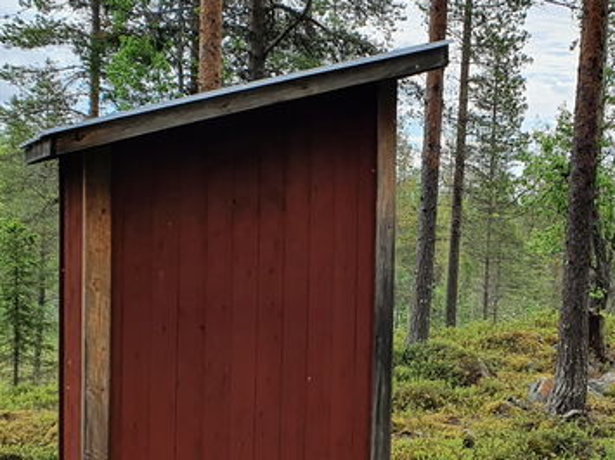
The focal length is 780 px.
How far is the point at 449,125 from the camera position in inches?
899

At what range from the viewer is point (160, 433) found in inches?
185

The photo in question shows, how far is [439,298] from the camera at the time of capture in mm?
39041

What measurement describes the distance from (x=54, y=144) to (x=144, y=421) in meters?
1.63

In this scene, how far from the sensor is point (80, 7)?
16.0 metres

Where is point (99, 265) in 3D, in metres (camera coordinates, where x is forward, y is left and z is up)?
(4.58, 1.12, -0.20)

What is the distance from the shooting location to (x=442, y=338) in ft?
48.6

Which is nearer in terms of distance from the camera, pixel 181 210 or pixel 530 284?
pixel 181 210

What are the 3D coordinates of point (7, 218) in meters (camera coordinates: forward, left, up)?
(21.02, 7.32, 0.27)

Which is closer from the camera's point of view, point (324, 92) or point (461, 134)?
point (324, 92)

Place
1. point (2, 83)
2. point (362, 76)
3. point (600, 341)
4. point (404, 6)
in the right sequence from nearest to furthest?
point (362, 76)
point (600, 341)
point (404, 6)
point (2, 83)

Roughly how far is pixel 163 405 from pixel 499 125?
71.1ft

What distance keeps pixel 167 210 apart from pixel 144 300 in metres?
0.53

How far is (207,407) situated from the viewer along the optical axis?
473cm

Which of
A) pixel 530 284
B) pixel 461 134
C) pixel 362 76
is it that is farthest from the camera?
pixel 530 284

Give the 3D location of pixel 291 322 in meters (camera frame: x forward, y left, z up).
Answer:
(4.79, 0.07, -0.56)

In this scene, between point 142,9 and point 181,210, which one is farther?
point 142,9

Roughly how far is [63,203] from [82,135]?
171 centimetres

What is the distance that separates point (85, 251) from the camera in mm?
4597

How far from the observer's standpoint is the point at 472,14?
57.1 feet

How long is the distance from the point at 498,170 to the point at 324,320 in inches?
909

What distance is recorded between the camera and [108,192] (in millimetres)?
4601

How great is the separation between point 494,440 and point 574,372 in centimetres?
147
